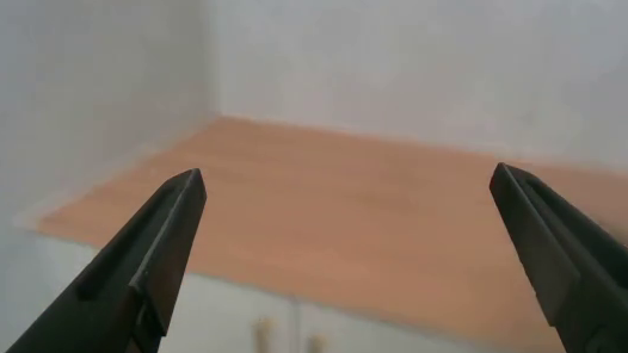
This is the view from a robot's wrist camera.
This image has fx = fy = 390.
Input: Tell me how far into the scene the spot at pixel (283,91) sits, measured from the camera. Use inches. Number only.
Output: 38.9
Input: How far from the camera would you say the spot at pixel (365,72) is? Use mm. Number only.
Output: 912
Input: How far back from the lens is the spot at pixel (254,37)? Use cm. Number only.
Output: 94.9
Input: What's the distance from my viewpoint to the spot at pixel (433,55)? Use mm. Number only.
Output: 855
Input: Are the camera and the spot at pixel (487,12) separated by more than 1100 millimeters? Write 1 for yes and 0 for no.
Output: 0
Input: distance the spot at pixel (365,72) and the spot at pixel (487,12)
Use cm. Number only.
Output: 27.8
